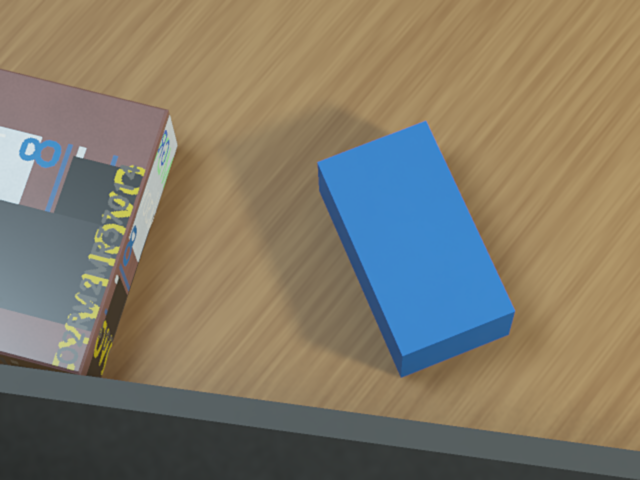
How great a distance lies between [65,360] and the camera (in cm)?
51.7

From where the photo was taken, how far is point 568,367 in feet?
1.785

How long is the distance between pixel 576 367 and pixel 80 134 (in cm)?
16.9

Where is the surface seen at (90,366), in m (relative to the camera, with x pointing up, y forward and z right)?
(-0.038, 0.527, -0.069)

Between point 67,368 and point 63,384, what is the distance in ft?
0.316

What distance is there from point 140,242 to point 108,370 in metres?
0.041

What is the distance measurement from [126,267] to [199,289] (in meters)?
0.026

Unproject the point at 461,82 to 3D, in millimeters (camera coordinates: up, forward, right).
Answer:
(52, 578, 46)

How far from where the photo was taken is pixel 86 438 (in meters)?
0.456

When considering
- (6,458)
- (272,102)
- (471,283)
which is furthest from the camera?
(272,102)

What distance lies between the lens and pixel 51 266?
52.7 centimetres

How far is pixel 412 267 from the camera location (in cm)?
53.1

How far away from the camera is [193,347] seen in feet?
1.801

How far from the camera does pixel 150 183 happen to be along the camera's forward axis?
54.6cm

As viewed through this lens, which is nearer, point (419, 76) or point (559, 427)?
point (559, 427)

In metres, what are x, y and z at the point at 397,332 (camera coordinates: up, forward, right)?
(-0.027, 0.524, 0.023)

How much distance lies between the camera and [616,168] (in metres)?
0.566

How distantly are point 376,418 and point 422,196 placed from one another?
0.443 feet

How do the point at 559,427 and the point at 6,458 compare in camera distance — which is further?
the point at 559,427

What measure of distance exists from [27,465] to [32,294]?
0.176 feet

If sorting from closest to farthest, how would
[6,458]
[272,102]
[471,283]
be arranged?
[6,458]
[471,283]
[272,102]

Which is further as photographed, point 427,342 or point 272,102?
point 272,102

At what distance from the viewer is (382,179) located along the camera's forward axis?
0.541m
